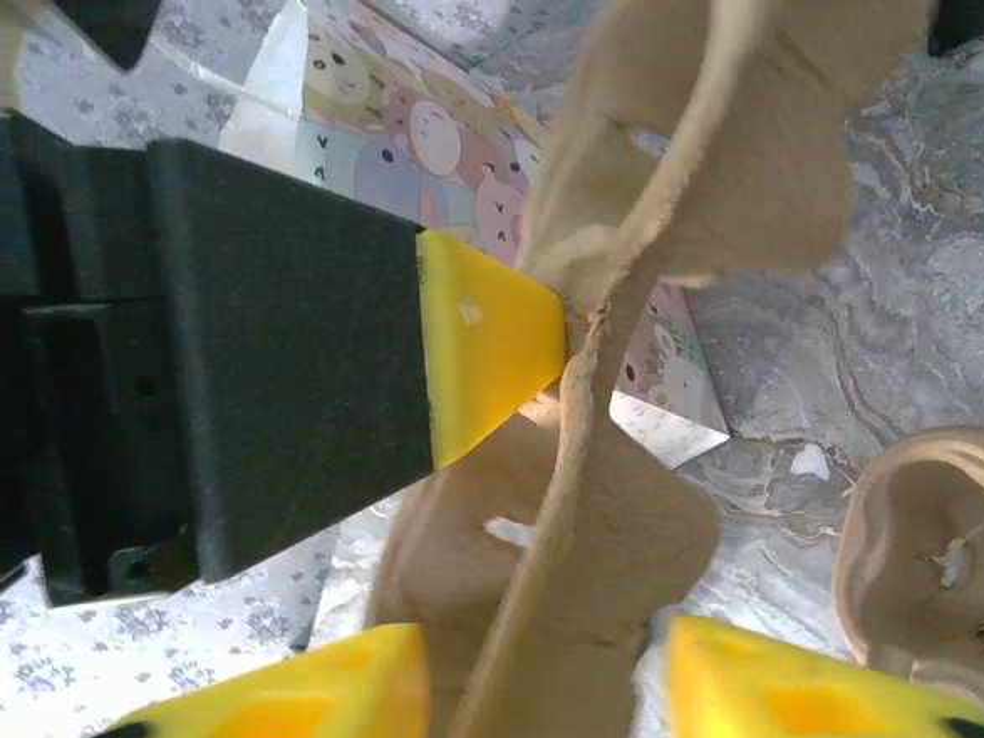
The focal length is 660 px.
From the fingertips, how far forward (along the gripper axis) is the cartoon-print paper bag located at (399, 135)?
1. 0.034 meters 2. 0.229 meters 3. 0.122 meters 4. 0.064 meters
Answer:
2. 0.229 meters
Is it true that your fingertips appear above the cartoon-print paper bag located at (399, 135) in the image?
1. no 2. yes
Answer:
1. no
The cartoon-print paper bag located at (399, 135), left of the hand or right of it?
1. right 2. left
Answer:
2. left
